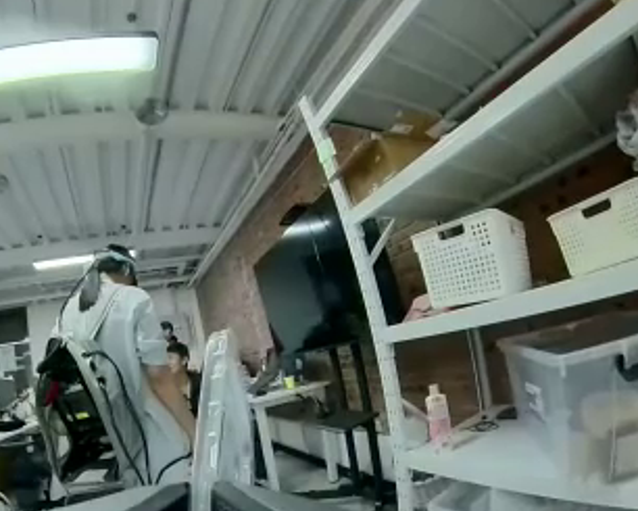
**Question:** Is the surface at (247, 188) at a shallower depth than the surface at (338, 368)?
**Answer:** No

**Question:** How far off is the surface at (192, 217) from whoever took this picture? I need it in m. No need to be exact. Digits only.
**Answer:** 3.8

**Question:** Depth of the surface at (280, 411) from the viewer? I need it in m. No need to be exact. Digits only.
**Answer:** 2.8

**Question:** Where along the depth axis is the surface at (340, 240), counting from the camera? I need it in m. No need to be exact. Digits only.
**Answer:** 1.5

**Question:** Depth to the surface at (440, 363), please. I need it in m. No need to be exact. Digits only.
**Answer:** 1.6

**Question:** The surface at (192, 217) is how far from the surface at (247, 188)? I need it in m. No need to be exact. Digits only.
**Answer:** 0.9

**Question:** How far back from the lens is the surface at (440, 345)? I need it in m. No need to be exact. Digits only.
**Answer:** 1.6

